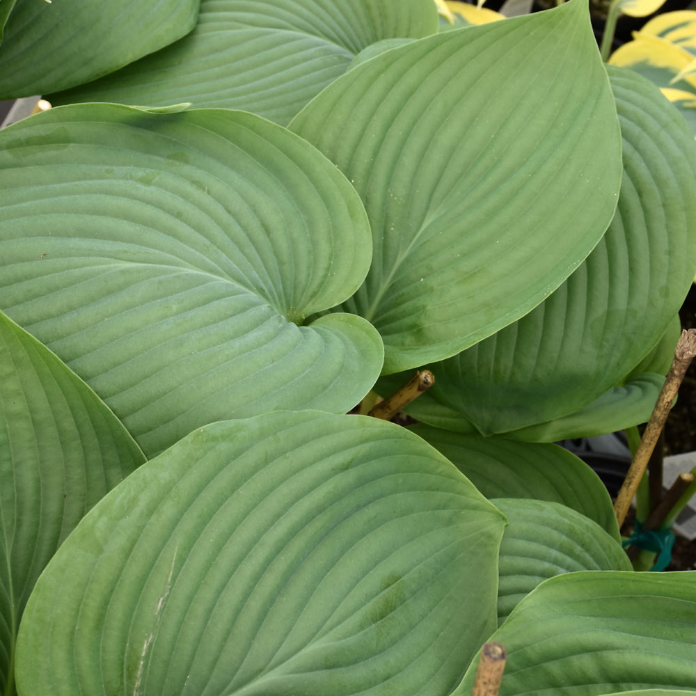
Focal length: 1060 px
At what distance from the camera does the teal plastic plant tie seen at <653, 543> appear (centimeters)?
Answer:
Close to 78.7 centimeters.
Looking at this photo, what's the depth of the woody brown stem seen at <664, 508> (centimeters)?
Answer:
It's 77.7 centimeters away.
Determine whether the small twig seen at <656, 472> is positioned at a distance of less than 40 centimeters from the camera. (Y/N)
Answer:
N
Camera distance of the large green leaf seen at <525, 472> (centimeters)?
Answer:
It's 75.8 centimeters away.
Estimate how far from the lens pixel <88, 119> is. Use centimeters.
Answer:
Pixel <88, 119> sits about 64.8 centimeters away.
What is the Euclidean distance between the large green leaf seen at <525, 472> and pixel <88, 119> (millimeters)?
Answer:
It's about 381 millimeters.
